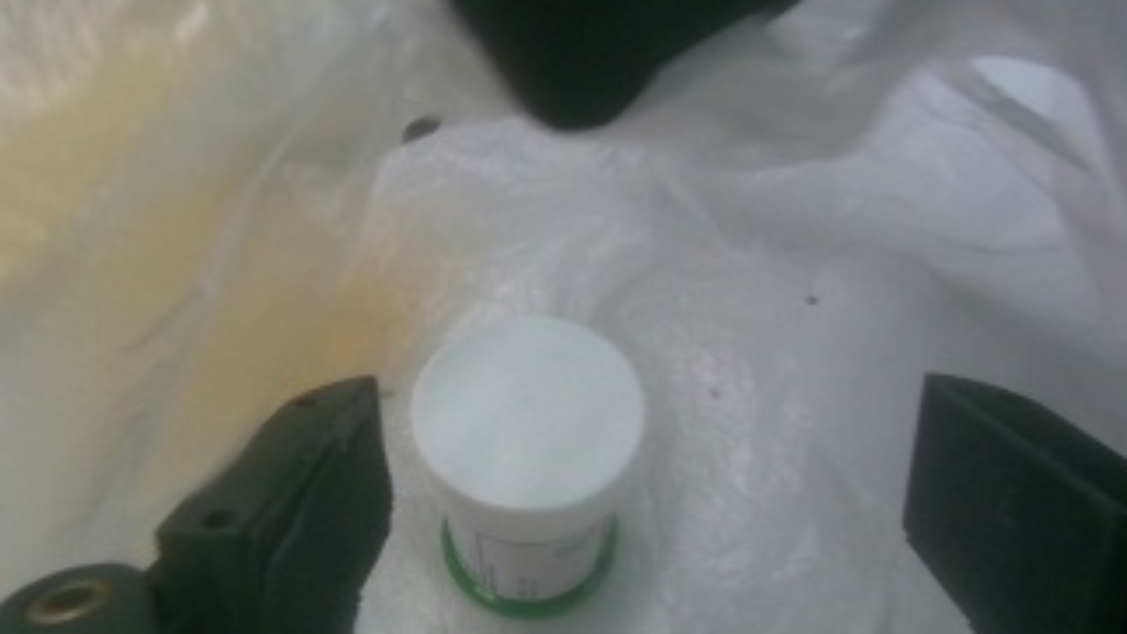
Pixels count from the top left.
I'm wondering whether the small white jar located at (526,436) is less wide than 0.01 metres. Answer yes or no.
no
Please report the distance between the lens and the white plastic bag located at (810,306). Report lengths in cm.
21.6 centimetres
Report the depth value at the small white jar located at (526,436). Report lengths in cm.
12.2 centimetres
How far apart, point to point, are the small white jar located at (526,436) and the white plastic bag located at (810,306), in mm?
123 millimetres
